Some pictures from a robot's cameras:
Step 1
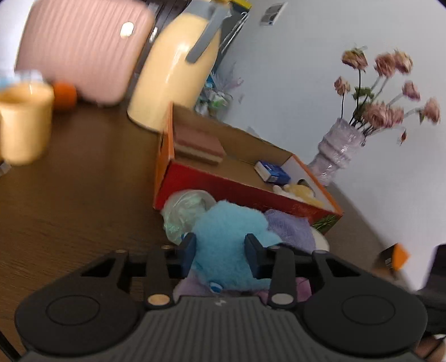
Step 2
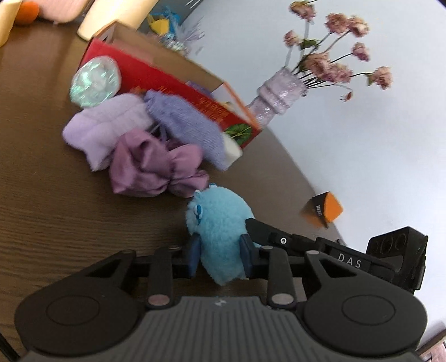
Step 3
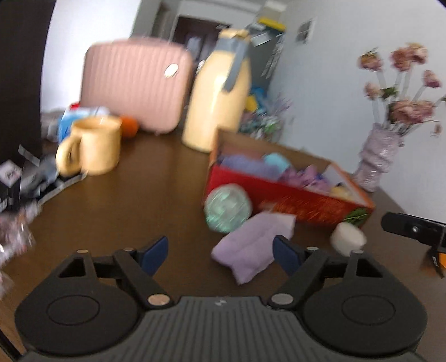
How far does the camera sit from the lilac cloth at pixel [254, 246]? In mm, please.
227
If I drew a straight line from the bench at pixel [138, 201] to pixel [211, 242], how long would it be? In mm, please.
125
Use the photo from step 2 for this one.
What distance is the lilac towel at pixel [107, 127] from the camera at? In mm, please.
155
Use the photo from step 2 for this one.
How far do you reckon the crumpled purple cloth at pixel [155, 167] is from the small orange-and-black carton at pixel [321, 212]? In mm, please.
568
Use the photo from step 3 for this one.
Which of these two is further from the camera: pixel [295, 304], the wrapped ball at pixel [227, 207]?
wrapped ball at pixel [227, 207]
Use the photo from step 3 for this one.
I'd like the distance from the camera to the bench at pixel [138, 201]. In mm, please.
297
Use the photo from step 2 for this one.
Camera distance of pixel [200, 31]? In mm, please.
1825
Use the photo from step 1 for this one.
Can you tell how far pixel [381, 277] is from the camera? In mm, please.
384
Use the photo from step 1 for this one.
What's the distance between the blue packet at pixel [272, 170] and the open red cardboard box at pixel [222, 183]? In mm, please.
256
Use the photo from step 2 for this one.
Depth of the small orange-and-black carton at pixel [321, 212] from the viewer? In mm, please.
591
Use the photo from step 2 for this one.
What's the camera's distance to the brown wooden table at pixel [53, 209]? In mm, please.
115
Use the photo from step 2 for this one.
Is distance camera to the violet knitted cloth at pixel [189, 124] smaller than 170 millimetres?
No.
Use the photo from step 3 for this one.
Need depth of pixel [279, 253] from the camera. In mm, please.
124
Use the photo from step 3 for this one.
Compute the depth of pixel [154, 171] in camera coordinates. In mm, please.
380
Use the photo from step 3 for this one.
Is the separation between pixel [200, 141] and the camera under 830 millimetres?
Yes.
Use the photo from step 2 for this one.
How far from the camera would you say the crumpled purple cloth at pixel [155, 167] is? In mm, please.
162
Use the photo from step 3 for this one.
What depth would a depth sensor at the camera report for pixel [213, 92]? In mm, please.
458
